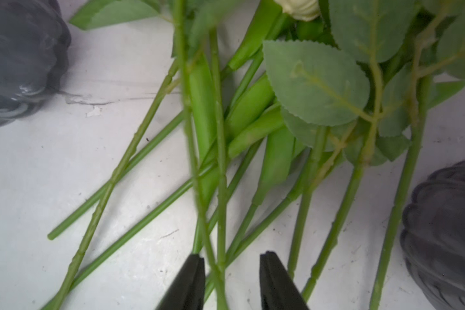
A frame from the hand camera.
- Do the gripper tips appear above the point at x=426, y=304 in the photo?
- Yes.
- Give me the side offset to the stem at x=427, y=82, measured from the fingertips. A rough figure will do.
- 97mm right.
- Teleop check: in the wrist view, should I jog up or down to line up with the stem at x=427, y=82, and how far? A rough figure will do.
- 64mm up.
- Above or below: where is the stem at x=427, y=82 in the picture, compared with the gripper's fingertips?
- Above.
